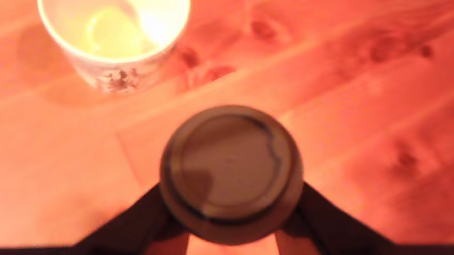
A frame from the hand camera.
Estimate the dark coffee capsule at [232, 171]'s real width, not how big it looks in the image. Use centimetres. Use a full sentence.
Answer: Width-wise, the dark coffee capsule at [232, 171] comes in at 3.5 centimetres.
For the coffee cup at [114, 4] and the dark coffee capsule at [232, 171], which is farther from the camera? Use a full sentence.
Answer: Given the coffee cup at [114, 4] and the dark coffee capsule at [232, 171], the farther one from the lens is the coffee cup.
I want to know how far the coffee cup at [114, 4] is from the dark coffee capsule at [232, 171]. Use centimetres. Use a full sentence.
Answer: The direct distance between the coffee cup at [114, 4] and the dark coffee capsule at [232, 171] works out to 22.3 centimetres.
